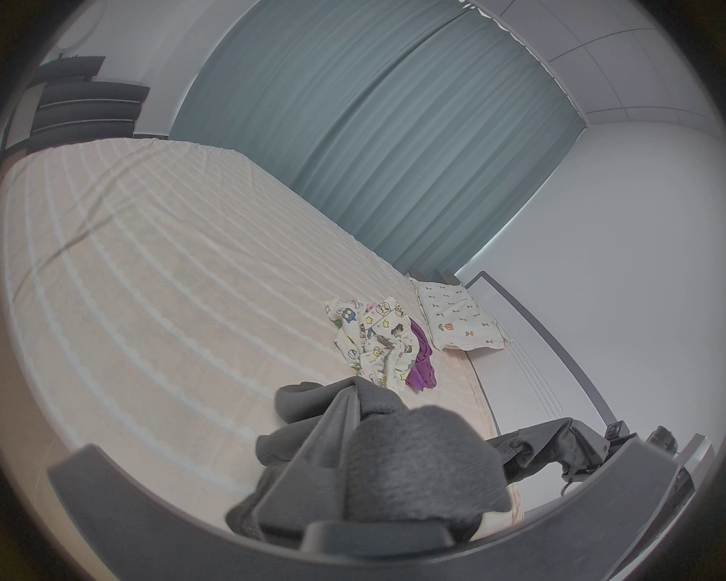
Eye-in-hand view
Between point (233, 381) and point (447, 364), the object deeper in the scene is point (447, 364).
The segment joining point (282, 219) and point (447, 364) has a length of 989mm.
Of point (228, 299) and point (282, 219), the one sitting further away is point (282, 219).
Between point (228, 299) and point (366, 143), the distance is 1543mm.
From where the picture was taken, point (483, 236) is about 1584mm away.
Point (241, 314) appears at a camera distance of 356mm.
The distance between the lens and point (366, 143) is 1317mm.
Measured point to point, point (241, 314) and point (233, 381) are 141mm apart.
